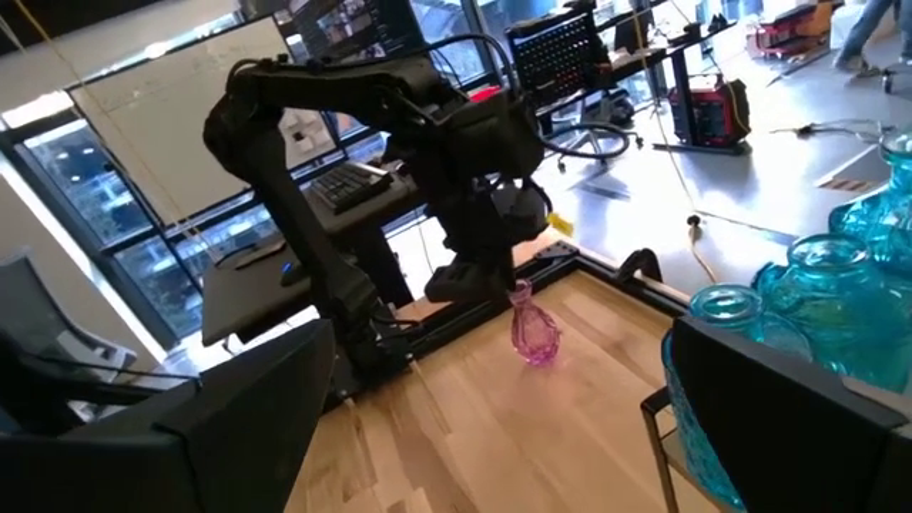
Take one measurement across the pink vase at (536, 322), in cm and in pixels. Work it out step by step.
Actual size: about 5.5 cm
Edges: (511, 324), (554, 322)
Apparent size = sqrt((554 - 511)^2 + (324 - 322)^2) = 43 px
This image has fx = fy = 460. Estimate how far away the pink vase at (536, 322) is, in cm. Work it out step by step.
Distance from the camera = focal length * actual size / apparent size = 460 * 5.5 / 43 = 58.8 cm
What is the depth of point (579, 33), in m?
2.245
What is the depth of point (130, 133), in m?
2.667
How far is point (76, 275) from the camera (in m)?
2.888
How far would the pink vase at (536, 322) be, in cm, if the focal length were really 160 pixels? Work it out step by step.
Distance from the camera = focal length * actual size / apparent size = 160 * 5.5 / 43 = 20.5 cm
